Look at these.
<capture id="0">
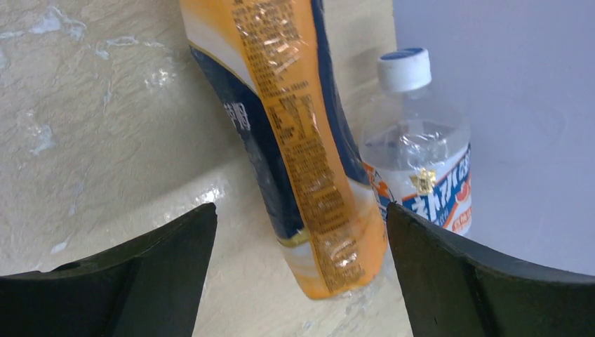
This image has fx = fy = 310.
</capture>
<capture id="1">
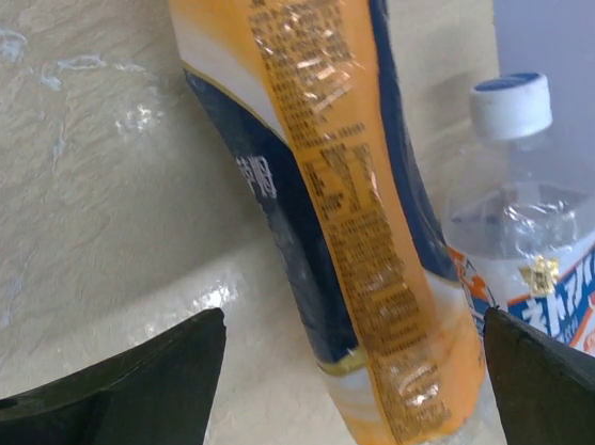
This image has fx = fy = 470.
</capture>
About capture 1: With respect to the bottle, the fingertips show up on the left side of the frame.
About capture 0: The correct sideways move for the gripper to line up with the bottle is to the right.
